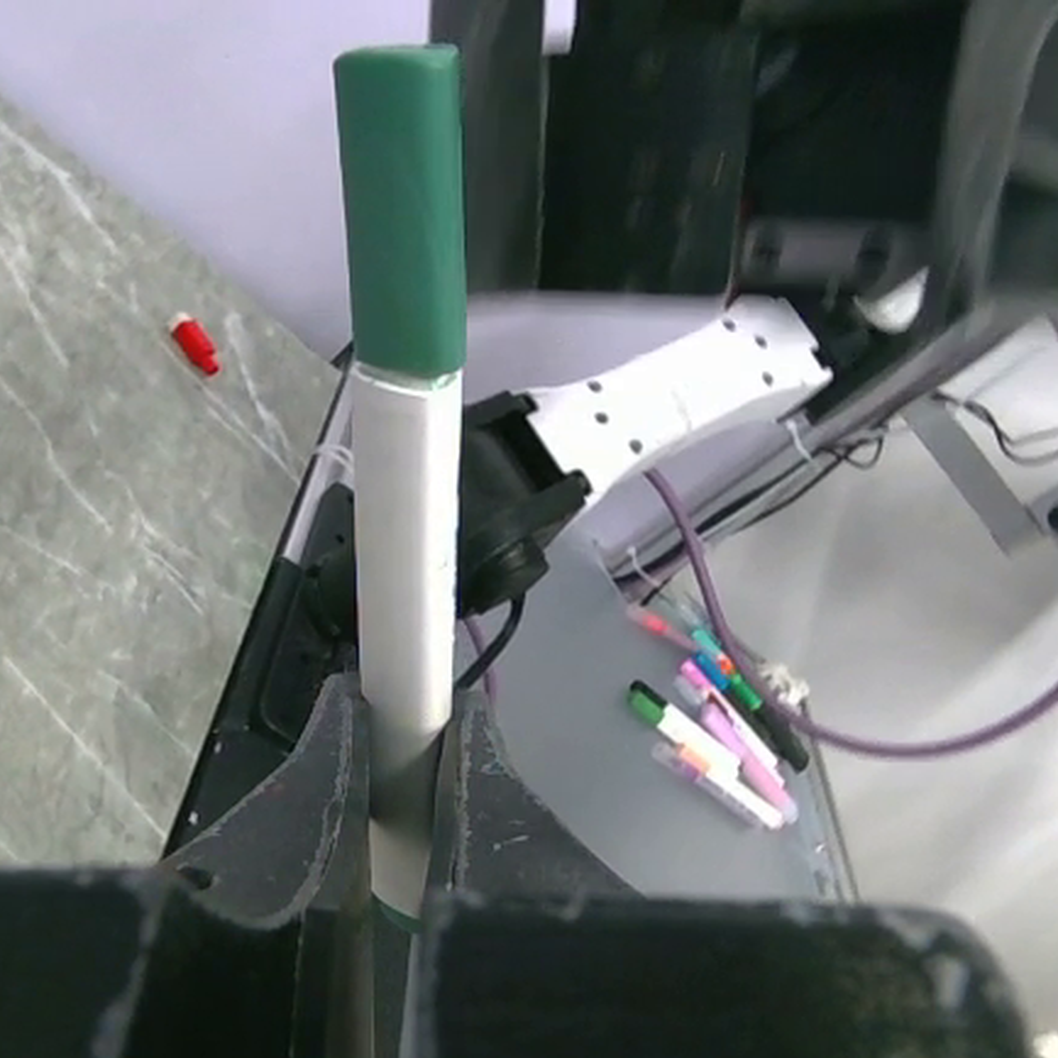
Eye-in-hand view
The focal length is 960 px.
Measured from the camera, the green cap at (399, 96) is 3.3 inches away.
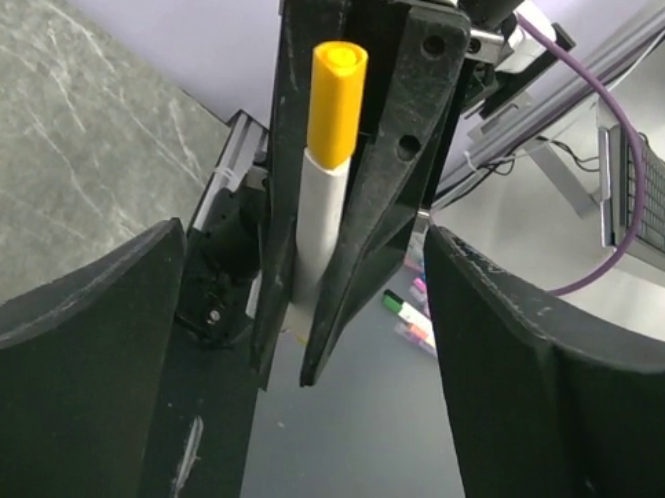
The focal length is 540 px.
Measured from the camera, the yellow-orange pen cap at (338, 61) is 4.8 inches away.
